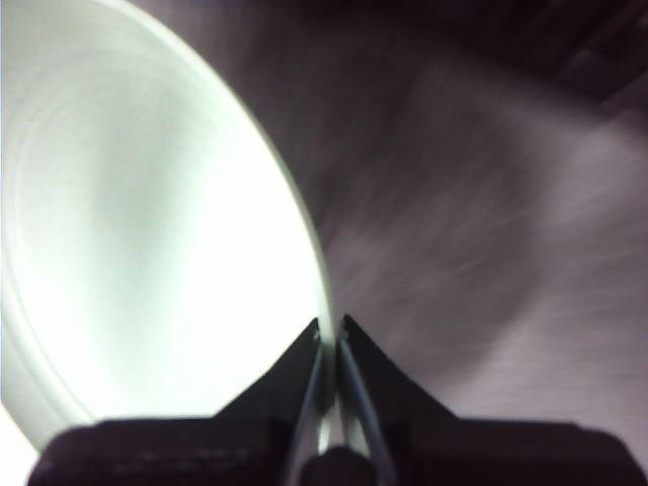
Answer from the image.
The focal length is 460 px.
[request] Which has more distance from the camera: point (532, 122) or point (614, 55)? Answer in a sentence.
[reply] The farther one is point (532, 122).
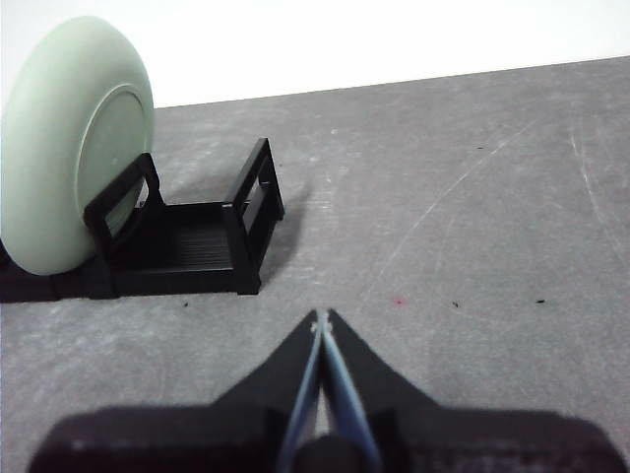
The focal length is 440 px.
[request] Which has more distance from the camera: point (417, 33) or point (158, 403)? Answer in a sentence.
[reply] The farther one is point (417, 33).
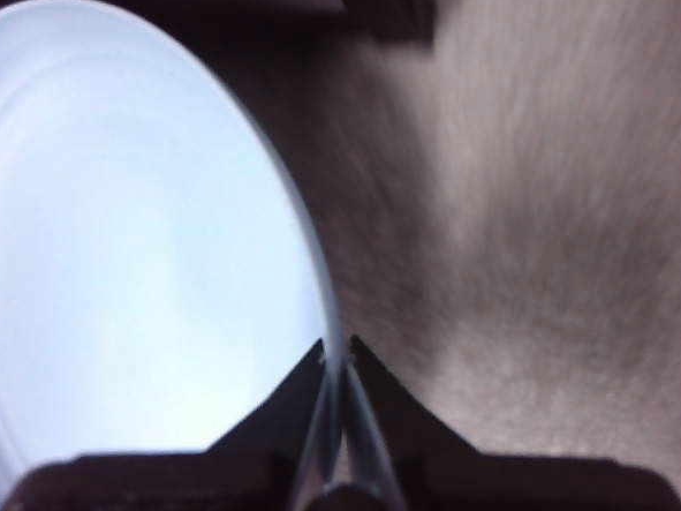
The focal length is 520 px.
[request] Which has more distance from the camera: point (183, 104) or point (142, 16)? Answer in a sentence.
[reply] The farther one is point (142, 16).
